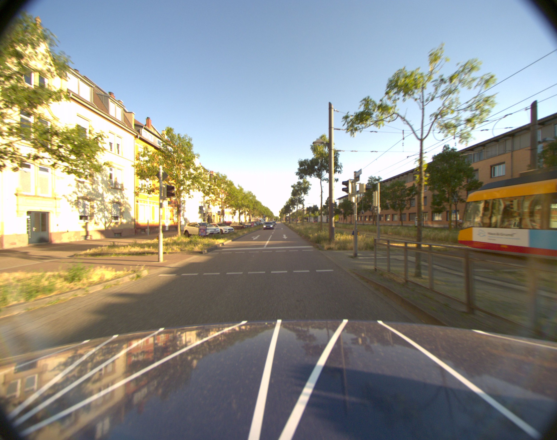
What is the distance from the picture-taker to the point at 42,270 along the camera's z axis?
7683mm

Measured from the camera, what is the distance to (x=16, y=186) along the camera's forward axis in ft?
41.2

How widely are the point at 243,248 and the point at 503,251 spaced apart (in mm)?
12215

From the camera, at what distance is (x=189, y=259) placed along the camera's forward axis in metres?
9.24

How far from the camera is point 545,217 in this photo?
268 inches

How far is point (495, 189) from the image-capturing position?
869 cm

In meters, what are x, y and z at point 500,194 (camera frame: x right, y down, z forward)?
(9.22, -1.15, 8.17)

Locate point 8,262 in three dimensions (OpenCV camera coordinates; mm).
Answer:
(-12657, 1893, 9130)

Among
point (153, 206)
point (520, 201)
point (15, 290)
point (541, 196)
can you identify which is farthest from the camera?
point (153, 206)

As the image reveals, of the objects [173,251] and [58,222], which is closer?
[173,251]

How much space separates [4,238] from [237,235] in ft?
50.1

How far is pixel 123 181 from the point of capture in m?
21.4

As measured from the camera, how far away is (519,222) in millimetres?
7553

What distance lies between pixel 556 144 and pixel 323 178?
824 inches

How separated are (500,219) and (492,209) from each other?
587 mm

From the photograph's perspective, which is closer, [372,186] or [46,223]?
[46,223]

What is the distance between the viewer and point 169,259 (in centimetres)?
931

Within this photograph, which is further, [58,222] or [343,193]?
[58,222]

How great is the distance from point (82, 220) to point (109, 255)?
12.1 m

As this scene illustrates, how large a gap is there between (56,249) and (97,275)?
11.3 metres

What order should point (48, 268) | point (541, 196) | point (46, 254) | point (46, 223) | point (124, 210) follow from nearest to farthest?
1. point (541, 196)
2. point (48, 268)
3. point (46, 254)
4. point (46, 223)
5. point (124, 210)

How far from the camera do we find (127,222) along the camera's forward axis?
21937mm

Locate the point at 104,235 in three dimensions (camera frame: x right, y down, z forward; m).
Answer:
(-16.97, 1.25, 18.93)
